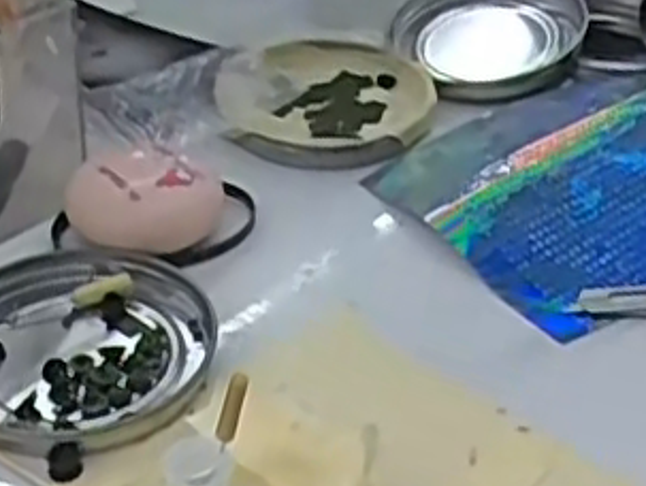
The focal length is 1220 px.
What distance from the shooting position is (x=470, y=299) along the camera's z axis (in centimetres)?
37.5

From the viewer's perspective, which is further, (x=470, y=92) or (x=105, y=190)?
(x=470, y=92)

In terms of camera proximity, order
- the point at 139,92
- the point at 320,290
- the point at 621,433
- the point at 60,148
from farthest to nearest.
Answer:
the point at 139,92 → the point at 60,148 → the point at 320,290 → the point at 621,433

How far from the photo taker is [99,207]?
0.381 meters

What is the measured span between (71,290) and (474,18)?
23.1 centimetres

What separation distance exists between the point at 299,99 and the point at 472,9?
9.5 centimetres

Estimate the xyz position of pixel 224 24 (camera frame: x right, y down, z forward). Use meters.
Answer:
(-0.044, -0.098, 0.555)

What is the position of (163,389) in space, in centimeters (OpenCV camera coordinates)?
(-4.5, 4.1, 34.1)

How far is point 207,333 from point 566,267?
11.6cm

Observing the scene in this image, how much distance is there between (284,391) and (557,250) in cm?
13.1

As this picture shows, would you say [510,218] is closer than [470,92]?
Yes

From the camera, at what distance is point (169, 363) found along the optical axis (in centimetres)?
34.9

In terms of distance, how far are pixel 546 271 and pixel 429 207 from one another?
0.046 metres

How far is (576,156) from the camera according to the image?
1.376ft

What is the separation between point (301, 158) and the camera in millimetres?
434

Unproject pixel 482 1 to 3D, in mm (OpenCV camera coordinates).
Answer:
(68, -102, 519)

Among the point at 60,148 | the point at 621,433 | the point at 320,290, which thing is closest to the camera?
the point at 621,433

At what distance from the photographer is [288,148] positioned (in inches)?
17.22

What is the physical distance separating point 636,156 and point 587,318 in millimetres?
78

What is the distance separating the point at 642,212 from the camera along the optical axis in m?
0.404

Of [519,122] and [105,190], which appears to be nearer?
[105,190]

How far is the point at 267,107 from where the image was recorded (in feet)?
1.528

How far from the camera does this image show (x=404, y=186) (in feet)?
1.380
